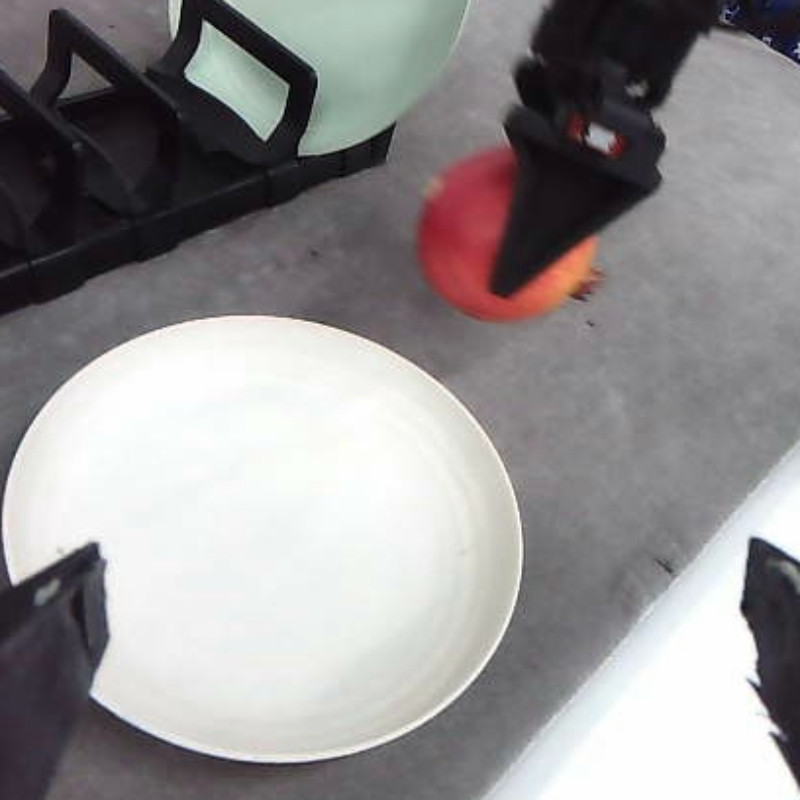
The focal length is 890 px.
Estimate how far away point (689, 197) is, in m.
0.669
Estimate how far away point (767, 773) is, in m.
0.366
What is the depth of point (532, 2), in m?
0.834
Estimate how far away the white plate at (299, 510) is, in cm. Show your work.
Real span ≈ 19.9 cm
Edge pixels: (134, 341), (405, 731)
Span in the image = √((405 − 134)² + (731 − 341)²) = 475 px
Depth = focal length × real span / span in the image = 890 × 19.9 / 475 = 37.3 cm
